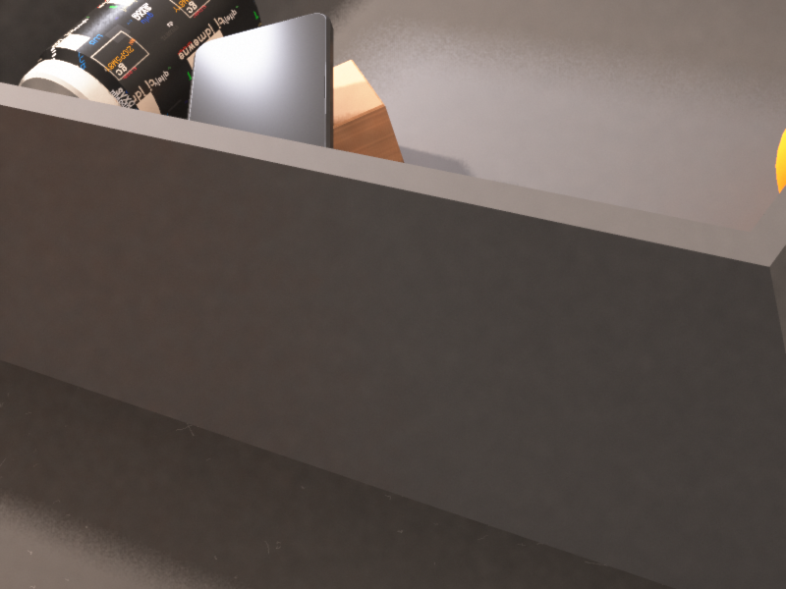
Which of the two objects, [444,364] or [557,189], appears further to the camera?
[557,189]

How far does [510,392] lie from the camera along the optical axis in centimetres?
63.2

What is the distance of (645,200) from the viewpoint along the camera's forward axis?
0.83 m

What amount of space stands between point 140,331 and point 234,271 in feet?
0.31

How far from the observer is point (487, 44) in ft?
3.17

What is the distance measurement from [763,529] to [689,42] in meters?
0.38

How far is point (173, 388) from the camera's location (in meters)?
0.78

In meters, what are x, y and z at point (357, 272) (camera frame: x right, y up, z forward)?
(-0.013, 0.008, 0.638)

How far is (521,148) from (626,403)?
308mm

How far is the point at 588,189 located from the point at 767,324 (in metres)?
0.32

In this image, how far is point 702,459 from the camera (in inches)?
23.28

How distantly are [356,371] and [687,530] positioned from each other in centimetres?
14.0

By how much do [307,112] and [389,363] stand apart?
18.0cm

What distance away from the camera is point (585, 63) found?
3.039 feet

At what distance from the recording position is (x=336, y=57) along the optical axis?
999 millimetres

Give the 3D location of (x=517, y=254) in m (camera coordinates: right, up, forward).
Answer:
(0.040, 0.013, 0.577)

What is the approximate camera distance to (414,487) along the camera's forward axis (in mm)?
717

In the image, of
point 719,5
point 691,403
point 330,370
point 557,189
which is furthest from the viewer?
point 719,5

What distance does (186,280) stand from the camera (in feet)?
2.34

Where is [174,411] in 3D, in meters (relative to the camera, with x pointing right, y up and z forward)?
(-0.097, -0.052, 0.799)

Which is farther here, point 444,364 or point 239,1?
point 239,1

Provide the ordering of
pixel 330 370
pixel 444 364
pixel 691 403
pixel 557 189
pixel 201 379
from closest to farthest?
pixel 691 403 < pixel 444 364 < pixel 330 370 < pixel 201 379 < pixel 557 189
